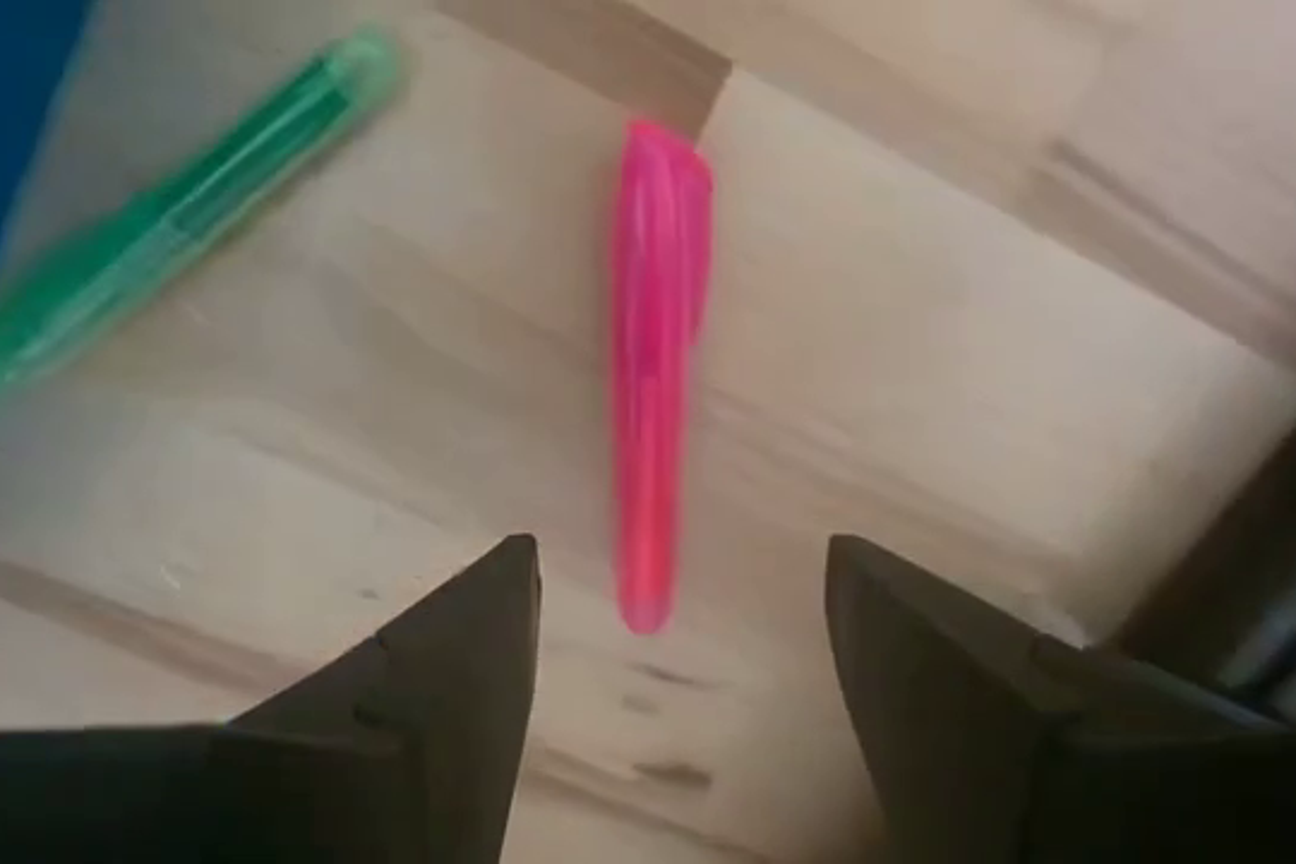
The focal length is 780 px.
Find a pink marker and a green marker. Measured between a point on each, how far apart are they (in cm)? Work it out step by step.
Pink marker: pixel (661, 241), depth ≈ 11.9 cm
Green marker: pixel (118, 260), depth ≈ 12.3 cm
Gap across the image ≈ 8.6 cm
Depth gap = 12.3 − 11.9 = 0.4 cm
Total distance = √(gap across the image² + depth gap²) = √(8.6² + 0.4²) = 8.6 cm
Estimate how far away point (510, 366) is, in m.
0.133
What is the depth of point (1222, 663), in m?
0.134
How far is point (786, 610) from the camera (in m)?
0.150
